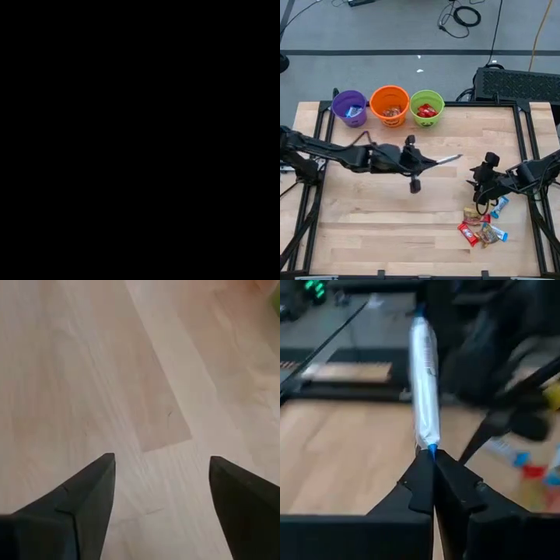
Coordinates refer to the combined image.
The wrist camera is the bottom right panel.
Hey, which is nearer the camera, the candy bar at (430, 445) or pixel (365, 441)?
Answer: The candy bar at (430, 445).
Distance of pixel (379, 442) from the lens, in cm?
Answer: About 46.4 centimeters.
camera to pixel (344, 506) distance pls
Measure in cm.
Answer: Estimated at 35.9 centimeters.
